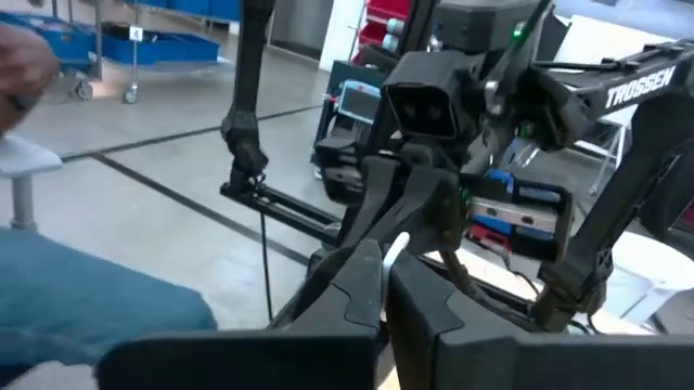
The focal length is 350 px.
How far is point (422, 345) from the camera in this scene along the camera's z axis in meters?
0.067

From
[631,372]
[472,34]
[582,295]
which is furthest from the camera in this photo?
[582,295]

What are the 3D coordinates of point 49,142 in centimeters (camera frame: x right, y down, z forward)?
(-183.3, -33.2, 212.9)

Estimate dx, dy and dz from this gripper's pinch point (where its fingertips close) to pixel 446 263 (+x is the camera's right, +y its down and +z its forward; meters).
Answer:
(0.152, 0.093, 0.473)

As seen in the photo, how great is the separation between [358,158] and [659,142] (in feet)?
1.320

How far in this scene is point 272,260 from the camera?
1730 mm

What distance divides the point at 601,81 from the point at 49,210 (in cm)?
209.1

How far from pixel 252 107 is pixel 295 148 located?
242.7 centimetres

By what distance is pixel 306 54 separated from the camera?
5754mm

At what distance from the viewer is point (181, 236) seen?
1.706 meters

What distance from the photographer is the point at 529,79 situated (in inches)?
10.60

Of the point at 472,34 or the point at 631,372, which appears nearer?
the point at 631,372

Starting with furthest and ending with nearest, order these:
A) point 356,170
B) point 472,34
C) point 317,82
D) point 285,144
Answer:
point 317,82 > point 285,144 > point 356,170 > point 472,34

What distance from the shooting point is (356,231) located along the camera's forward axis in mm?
204

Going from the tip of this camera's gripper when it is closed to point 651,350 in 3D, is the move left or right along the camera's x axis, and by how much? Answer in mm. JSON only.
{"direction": "right", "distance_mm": 20}

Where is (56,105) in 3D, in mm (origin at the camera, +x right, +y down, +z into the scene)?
(-2182, -681, 2601)

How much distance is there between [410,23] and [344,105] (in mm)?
1886

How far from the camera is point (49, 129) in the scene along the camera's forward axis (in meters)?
2.273

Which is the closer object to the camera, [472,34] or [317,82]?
[472,34]

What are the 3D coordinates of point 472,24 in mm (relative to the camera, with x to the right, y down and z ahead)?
(82, -114, 230)

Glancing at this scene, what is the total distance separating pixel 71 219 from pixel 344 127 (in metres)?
1.666

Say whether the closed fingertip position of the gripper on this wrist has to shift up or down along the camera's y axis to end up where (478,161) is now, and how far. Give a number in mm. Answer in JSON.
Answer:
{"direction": "up", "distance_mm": 42}

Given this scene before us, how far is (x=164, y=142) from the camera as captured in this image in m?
2.541

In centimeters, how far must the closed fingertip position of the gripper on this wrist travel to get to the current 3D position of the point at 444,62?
15.0

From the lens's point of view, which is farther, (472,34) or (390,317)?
(472,34)

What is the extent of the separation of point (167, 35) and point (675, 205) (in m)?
5.035

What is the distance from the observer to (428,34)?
0.476 metres
